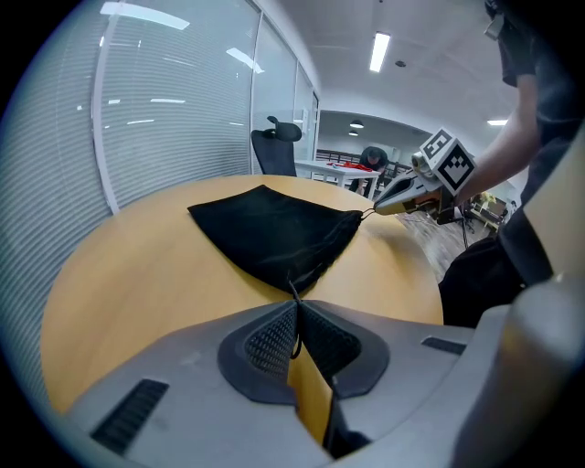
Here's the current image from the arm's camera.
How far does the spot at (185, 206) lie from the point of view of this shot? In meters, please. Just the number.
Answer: 0.332
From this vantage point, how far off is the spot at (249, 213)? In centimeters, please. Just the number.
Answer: 28.4
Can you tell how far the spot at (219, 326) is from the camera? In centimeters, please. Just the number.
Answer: 6.4
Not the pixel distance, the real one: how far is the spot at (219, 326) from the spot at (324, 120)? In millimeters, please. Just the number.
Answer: 5320
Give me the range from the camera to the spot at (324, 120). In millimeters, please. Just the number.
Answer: 3711
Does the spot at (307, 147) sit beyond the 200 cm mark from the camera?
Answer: yes
